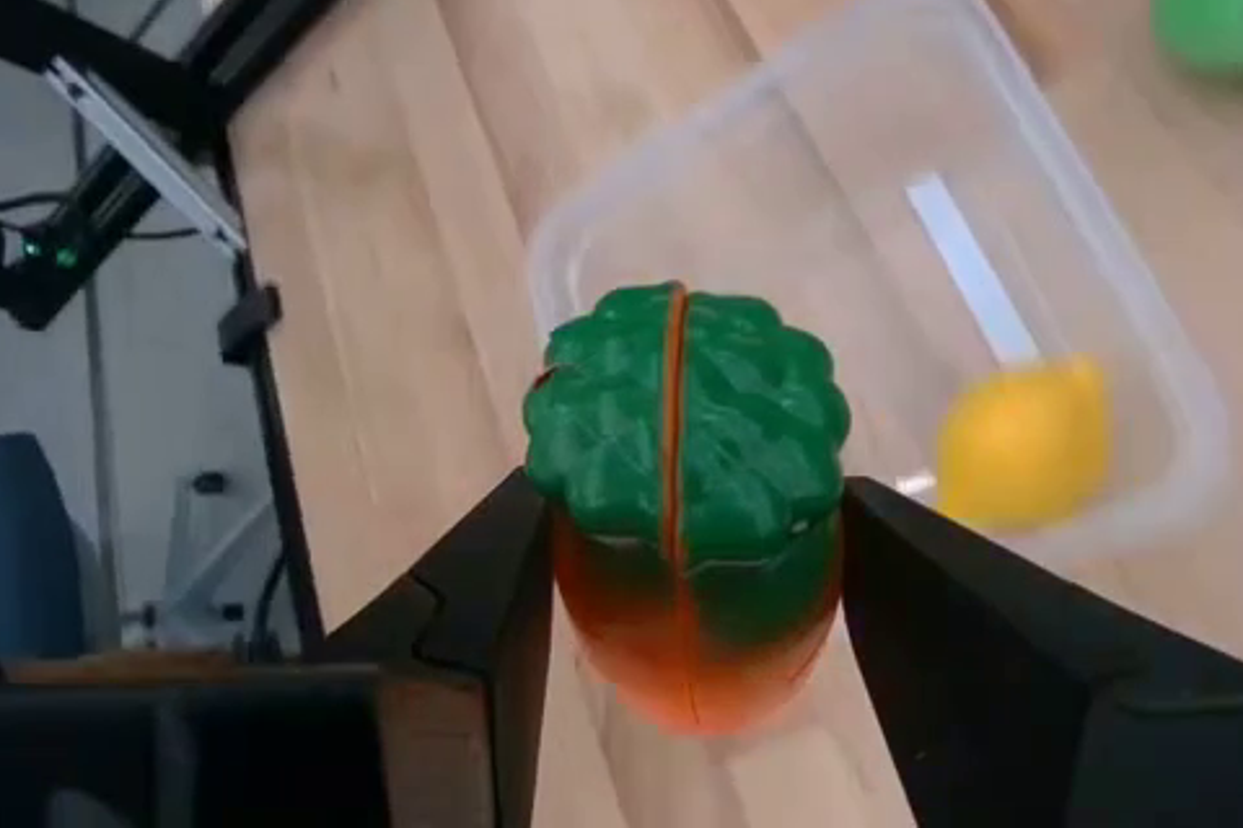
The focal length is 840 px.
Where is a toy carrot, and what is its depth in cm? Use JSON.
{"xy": [687, 505], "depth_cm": 8.6}
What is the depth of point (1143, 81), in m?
0.26
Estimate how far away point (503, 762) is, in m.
0.07
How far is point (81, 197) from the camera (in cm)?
64.8
